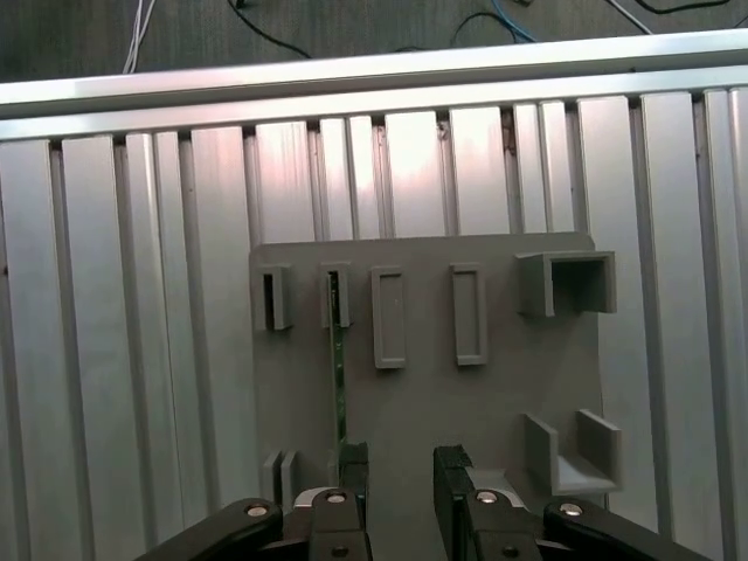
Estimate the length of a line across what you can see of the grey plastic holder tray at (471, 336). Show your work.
Physical size ~ 20.5 cm
Edge pixels: (256, 404), (599, 392)
Apparent size = sqrt((599 - 256)**2 + (404 - 392)**2) = 343 px
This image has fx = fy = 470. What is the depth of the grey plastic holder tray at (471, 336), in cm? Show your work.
Depth = focal length * physical size / apparent size = 470 * 20.5 / 343 = 28.1 cm
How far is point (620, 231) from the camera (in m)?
0.282
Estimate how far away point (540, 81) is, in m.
0.282
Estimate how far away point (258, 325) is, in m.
0.256
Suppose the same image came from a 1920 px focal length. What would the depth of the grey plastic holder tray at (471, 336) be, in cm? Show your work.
Depth = focal length * physical size / apparent size = 1920 * 20.5 / 343 = 114.8 cm
